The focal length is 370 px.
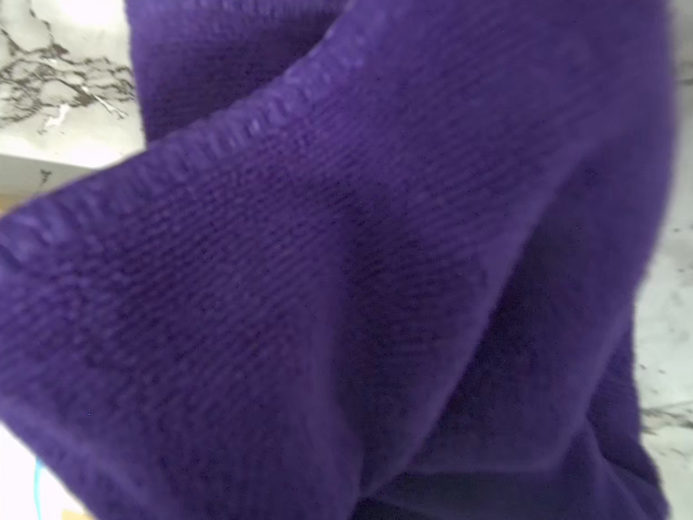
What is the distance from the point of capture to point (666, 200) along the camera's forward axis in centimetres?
10.4

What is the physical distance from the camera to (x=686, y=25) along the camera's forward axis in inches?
4.54

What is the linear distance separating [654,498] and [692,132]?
3.81 inches

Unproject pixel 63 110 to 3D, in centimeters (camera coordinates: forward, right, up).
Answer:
(11.5, -10.2, 5.0)

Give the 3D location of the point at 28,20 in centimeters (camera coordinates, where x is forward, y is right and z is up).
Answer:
(10.9, -11.3, 8.0)

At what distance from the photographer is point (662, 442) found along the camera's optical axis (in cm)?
13.6

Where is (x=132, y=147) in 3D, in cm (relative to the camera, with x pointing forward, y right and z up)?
(11.8, -7.5, 3.7)

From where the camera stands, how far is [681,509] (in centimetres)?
14.0

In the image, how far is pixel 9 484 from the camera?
5.45 inches

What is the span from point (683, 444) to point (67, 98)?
0.225 metres

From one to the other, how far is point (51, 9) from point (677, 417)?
0.776 feet

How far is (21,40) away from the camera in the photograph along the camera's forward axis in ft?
0.363

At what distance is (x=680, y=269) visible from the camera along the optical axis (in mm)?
127

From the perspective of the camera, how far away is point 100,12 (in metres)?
0.109

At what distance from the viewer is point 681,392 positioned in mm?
134
